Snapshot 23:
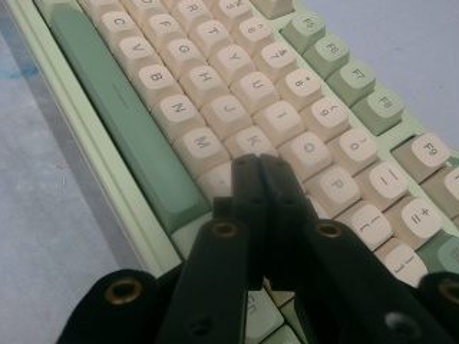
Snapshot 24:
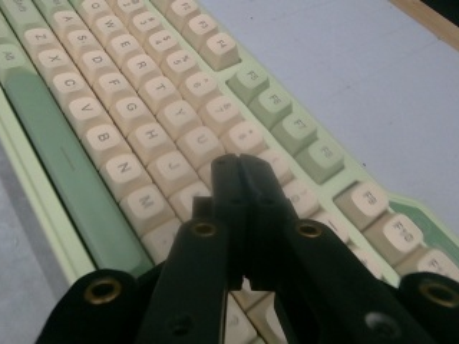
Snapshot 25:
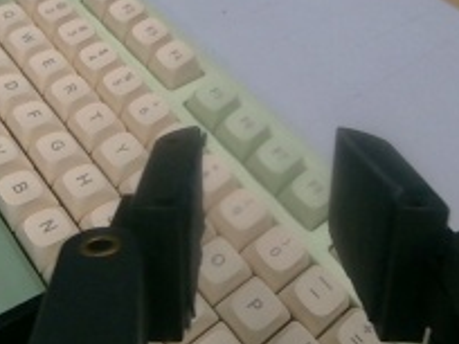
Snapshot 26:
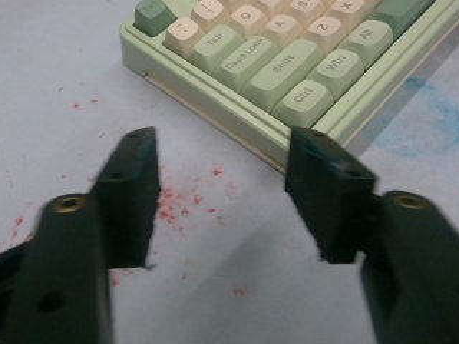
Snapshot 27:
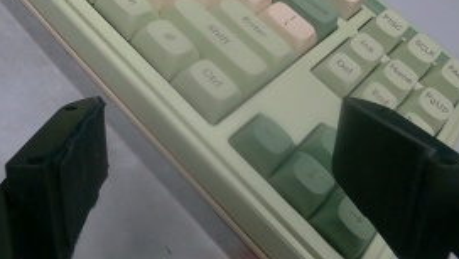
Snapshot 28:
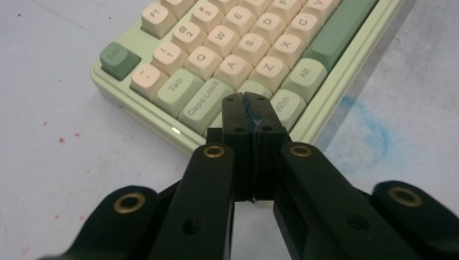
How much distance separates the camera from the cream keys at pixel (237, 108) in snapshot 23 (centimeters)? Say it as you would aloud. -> Thirteen centimetres.
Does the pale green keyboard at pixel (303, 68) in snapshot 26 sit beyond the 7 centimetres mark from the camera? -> Yes.
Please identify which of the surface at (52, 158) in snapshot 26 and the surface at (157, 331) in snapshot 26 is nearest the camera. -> The surface at (157, 331) in snapshot 26.
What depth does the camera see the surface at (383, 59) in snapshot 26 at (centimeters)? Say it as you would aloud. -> Fifteen centimetres.
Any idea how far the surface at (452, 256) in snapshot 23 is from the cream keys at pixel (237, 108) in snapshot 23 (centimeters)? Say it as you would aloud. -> Ten centimetres.
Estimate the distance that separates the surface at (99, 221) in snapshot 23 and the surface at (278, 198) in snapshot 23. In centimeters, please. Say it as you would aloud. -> Eight centimetres.
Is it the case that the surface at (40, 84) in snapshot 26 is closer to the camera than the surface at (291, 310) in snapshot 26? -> No.
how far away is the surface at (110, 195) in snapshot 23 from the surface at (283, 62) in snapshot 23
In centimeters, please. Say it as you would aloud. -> Ten centimetres.
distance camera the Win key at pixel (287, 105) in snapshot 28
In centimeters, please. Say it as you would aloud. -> Thirteen centimetres.
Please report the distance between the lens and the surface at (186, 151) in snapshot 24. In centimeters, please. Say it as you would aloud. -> Fifteen centimetres.
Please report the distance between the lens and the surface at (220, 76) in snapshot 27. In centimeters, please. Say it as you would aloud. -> Fourteen centimetres.
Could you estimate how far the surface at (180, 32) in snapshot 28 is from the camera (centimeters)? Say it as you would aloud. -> Fifteen centimetres.
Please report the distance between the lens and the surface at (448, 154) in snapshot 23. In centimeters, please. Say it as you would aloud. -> Thirteen centimetres.
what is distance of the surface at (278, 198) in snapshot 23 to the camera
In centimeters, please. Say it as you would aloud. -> Eight centimetres.
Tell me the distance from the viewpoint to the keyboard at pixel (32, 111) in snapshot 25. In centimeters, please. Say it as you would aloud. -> Nineteen centimetres.
